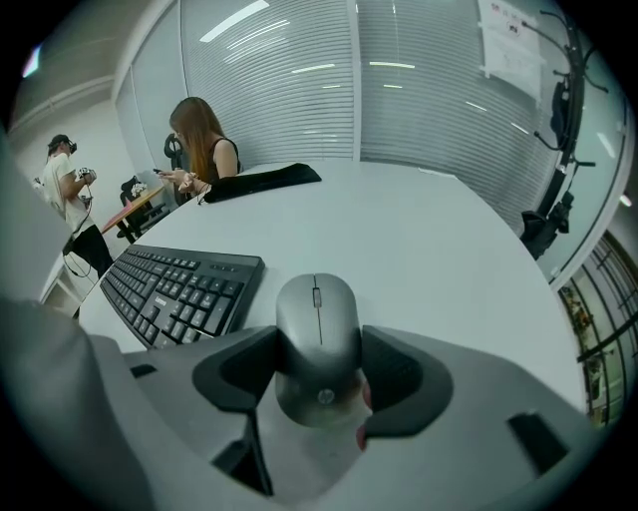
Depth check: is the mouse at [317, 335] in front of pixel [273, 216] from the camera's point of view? yes
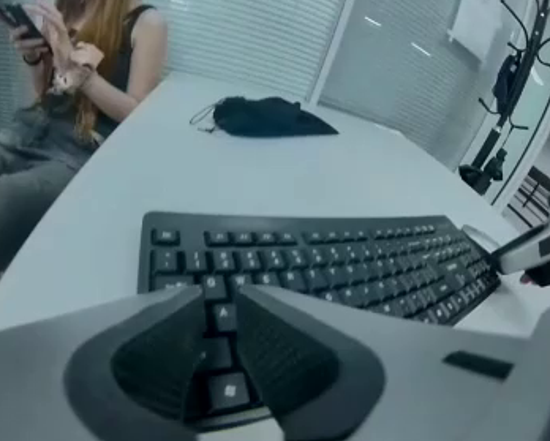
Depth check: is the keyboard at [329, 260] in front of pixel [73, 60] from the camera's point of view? yes
